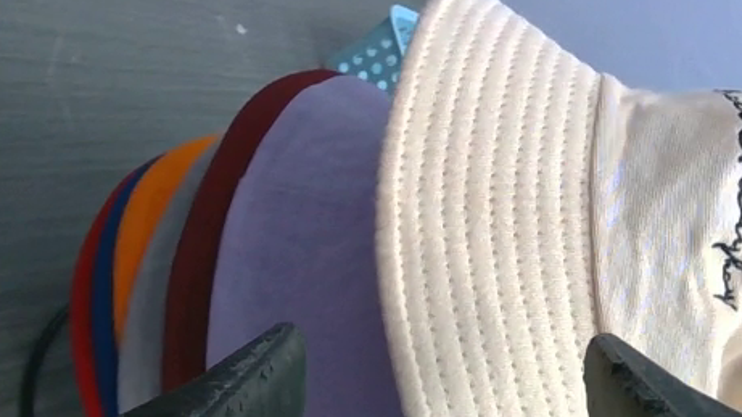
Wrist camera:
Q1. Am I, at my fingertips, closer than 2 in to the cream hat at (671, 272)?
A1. No.

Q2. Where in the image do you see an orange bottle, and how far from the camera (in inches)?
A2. Not in frame.

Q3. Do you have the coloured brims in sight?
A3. Yes.

